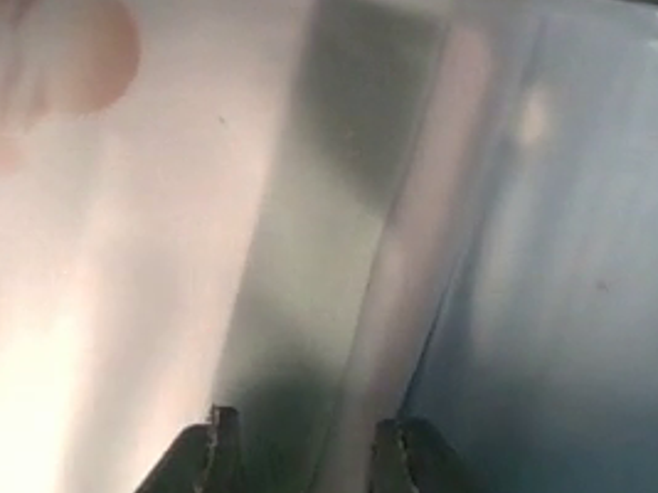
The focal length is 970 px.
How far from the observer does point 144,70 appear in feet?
0.303

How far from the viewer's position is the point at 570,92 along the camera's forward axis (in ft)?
0.276

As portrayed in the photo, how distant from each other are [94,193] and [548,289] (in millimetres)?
44

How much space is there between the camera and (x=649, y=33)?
8.1 cm

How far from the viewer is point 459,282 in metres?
0.090

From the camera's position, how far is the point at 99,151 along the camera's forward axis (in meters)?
0.095

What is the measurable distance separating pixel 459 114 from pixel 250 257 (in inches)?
0.97

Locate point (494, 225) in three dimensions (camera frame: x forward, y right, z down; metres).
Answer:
(0.088, 0.015, -0.002)

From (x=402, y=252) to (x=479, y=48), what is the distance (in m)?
0.020

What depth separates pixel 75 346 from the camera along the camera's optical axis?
0.099 m

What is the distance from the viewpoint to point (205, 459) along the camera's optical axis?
8.7cm

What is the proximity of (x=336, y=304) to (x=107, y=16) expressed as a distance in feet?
0.117

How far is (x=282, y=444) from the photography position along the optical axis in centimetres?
9.6

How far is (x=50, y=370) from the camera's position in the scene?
9.9cm

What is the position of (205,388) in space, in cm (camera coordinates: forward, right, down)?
(9.7, -1.2, 1.4)

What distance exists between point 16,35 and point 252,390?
4.2cm

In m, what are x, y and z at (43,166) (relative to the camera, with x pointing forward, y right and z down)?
(0.095, -0.029, -0.008)
